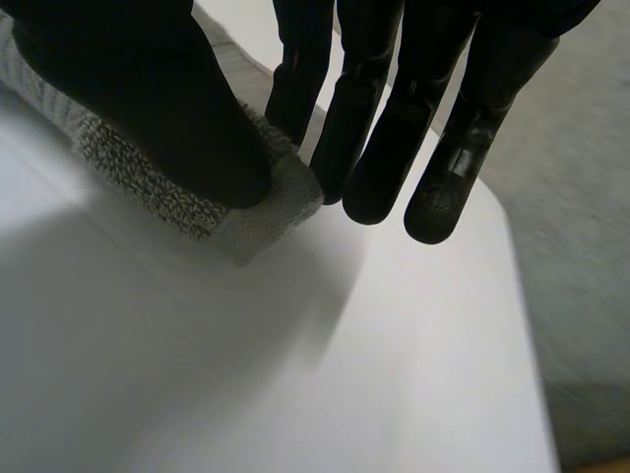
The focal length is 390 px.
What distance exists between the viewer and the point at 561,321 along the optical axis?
673 mm

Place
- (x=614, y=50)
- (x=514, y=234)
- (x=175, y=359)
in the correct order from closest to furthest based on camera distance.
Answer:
(x=175, y=359), (x=614, y=50), (x=514, y=234)

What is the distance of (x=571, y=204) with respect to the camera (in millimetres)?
583

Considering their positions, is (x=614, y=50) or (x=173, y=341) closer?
(x=173, y=341)

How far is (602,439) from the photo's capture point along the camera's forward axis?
0.753 metres

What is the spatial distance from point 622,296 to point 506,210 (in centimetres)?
23.2

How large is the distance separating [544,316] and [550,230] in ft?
0.560

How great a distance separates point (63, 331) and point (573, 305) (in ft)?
2.465

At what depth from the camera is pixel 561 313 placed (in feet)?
2.186

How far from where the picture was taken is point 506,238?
48.2cm

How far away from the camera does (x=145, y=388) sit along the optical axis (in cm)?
12.6

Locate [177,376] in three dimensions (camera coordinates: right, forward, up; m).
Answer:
(-0.047, 0.134, -0.050)

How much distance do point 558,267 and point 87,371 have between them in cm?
70.0

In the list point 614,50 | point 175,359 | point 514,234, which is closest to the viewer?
point 175,359

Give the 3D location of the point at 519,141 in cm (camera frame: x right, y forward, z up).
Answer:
(30.7, 56.9, 13.6)

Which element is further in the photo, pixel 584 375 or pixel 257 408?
pixel 584 375

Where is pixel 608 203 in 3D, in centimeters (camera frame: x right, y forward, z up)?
(43.7, 56.4, 4.4)

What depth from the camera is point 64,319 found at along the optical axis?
0.120 meters

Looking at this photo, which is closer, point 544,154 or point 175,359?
point 175,359

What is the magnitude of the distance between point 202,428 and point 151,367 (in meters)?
0.027

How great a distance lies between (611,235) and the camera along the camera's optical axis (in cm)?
58.2

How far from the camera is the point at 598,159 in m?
0.543

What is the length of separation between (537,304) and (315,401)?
2.114ft
